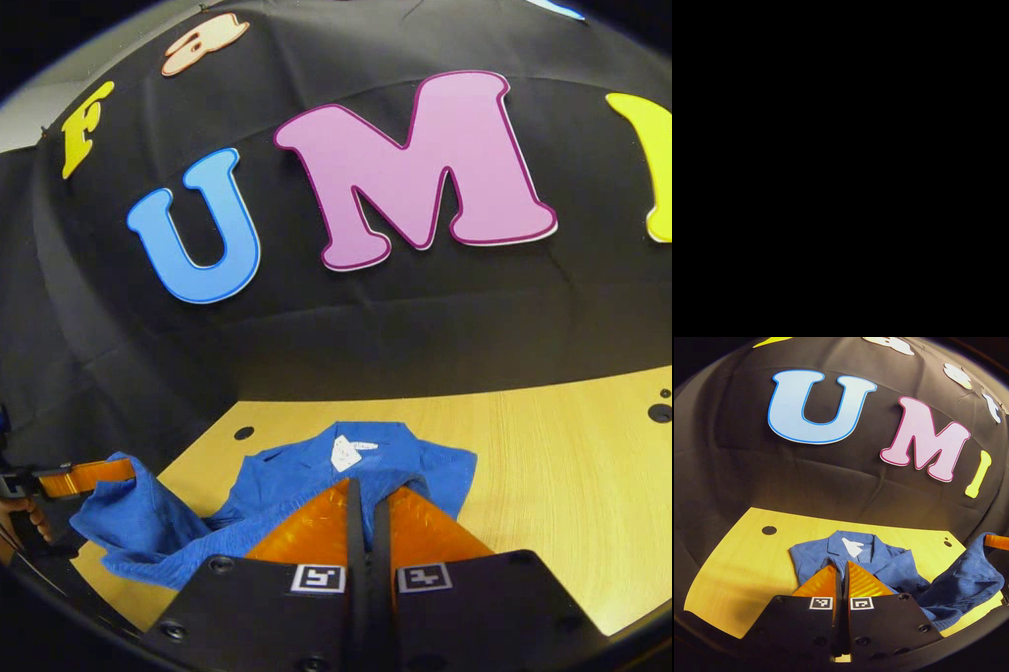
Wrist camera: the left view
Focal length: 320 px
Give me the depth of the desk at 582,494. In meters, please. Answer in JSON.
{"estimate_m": 0.252}

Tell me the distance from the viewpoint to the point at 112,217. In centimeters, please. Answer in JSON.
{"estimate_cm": 58.1}

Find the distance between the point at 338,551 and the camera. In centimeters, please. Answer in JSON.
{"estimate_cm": 7.4}

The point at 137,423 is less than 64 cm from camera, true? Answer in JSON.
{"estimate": false}

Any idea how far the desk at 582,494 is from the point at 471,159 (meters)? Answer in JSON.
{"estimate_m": 0.519}

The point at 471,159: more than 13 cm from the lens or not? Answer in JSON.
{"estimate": true}

